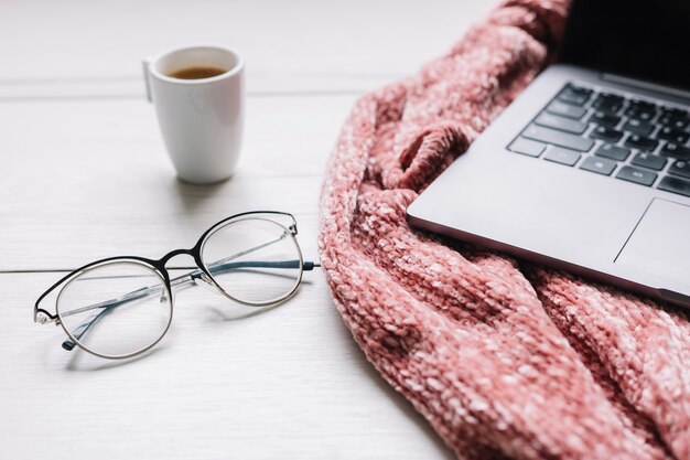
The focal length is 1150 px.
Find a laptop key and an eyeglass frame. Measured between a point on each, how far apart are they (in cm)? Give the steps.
Laptop key: at (558, 138), depth ≈ 62.2 cm
Eyeglass frame: at (168, 279), depth ≈ 55.1 cm
Gap in the image plane ≈ 21.3 cm
Depth gap = 62.2 - 55.1 = 7.1 cm
Distance = √(gap in the image plane² + depth gap²) = √(21.3² + 7.1²) = 22.5 cm
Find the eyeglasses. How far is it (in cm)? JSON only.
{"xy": [148, 286], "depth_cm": 56.8}
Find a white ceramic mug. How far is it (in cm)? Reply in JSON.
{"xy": [198, 110], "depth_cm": 61.5}
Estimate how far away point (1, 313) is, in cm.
55.6
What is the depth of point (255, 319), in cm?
55.3
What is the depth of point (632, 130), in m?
0.63
